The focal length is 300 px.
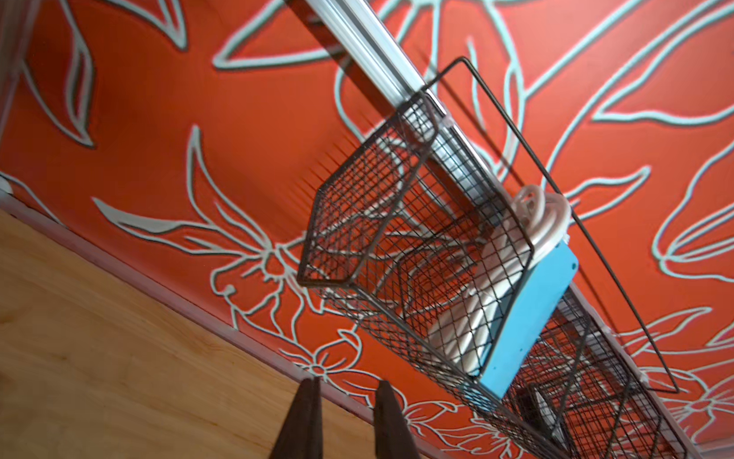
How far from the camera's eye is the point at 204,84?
0.869 feet

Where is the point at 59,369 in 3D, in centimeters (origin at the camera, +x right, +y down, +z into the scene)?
(-29.9, 12.7, 27.6)

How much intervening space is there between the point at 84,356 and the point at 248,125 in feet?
0.918

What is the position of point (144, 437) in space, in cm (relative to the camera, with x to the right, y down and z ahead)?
(-23.1, 20.1, 30.0)

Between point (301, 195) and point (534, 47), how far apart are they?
248mm

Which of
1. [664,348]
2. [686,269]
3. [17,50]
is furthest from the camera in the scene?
[664,348]

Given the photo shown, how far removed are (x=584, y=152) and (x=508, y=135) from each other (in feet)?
0.258

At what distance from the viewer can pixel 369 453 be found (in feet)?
0.219

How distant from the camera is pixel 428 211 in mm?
342

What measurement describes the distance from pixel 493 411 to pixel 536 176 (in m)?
0.217

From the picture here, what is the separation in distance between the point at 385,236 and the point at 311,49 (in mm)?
202

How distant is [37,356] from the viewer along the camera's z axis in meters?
0.269

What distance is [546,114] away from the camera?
0.282 meters

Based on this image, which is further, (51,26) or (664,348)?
(664,348)

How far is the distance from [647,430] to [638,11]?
732 mm

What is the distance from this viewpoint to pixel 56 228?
1.102 ft

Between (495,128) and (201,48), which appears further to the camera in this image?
(495,128)

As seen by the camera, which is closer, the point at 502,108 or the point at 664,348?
the point at 502,108

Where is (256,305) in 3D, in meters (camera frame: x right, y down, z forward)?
(-0.164, 0.104, 0.433)

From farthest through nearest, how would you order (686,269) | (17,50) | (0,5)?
(686,269), (17,50), (0,5)

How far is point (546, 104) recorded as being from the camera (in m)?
0.278

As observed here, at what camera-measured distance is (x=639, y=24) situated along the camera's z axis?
0.244 meters

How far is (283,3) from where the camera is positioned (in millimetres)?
231
